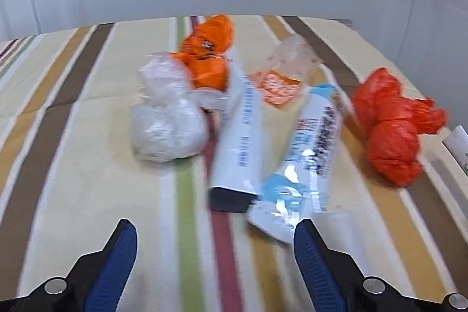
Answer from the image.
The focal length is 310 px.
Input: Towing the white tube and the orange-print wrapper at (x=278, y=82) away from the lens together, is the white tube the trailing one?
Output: yes
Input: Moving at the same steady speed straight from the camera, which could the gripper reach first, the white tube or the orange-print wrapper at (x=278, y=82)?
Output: the white tube
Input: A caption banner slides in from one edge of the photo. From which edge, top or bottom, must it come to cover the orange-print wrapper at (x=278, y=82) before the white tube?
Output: top
